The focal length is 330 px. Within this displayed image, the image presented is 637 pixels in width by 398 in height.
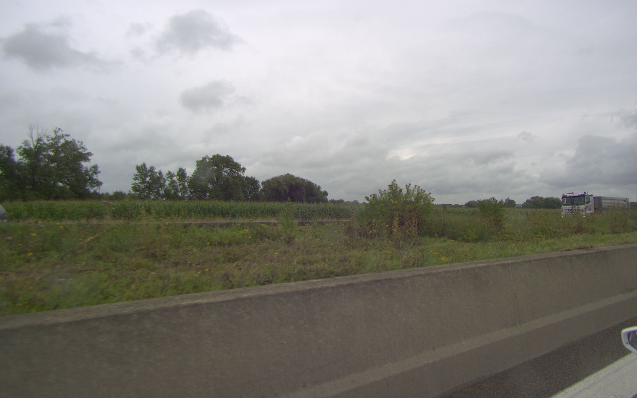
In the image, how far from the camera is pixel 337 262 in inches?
131

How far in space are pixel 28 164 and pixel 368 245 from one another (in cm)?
9255

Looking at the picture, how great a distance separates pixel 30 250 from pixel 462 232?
598 centimetres

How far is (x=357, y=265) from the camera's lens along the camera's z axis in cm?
317

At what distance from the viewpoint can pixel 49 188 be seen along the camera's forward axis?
72.4 m

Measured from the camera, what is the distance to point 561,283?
3814 millimetres

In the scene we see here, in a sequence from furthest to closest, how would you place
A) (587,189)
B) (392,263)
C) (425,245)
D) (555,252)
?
(587,189)
(425,245)
(555,252)
(392,263)

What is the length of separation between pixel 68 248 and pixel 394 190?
16.3ft

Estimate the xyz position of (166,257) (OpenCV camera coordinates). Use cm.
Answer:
(-163, 56, 345)

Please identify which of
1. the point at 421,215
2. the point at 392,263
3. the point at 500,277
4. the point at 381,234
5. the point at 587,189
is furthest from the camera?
the point at 587,189

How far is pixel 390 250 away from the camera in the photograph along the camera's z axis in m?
4.24

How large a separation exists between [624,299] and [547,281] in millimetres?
1813

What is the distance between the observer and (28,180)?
238 ft

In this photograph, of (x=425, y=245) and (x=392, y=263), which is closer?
(x=392, y=263)

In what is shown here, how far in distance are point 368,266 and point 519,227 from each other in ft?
20.0

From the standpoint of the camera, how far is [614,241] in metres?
5.12

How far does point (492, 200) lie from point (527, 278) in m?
3.45

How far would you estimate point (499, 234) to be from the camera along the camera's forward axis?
642cm

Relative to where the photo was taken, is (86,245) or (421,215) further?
(421,215)

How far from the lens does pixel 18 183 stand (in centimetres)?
7240

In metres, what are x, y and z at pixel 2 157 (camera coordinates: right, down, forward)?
(-67.18, -8.87, 69.01)

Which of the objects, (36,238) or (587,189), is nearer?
(36,238)

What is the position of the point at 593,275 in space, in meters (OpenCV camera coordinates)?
(3.52, 0.91, 4.22)
